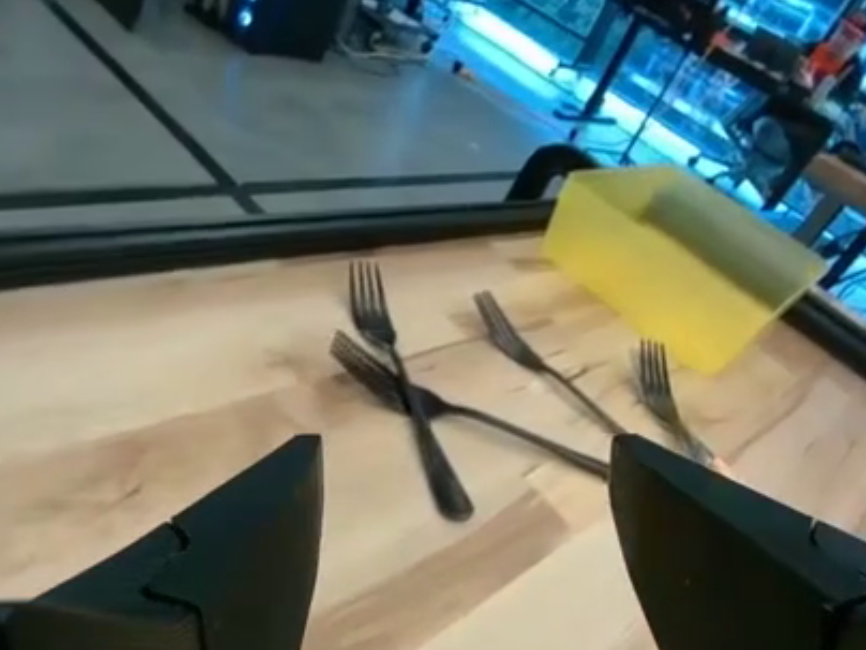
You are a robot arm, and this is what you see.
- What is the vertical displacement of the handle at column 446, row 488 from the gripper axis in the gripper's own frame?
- Down by 115 mm.
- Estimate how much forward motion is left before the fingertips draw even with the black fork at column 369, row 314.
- 285 mm.
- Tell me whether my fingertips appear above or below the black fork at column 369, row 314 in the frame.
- Below.
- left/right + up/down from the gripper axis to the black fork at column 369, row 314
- Left by 31 mm, then down by 64 mm.
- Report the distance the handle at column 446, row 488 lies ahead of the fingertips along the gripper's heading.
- 182 mm.
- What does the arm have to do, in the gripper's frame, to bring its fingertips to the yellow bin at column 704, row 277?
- Right by 203 mm, then down by 68 mm, then forward by 386 mm.
